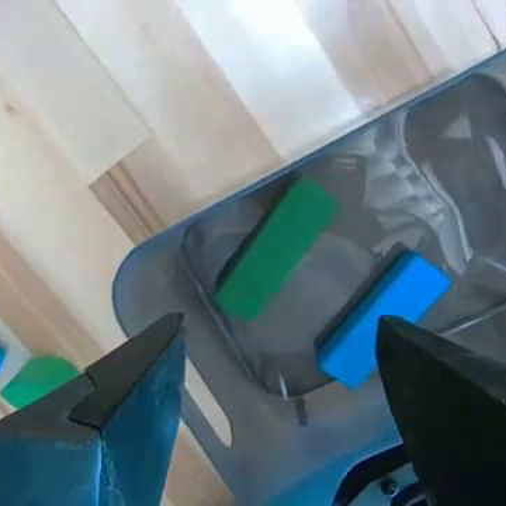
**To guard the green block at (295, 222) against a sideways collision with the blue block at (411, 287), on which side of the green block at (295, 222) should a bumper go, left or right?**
right

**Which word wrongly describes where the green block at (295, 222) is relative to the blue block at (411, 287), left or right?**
right

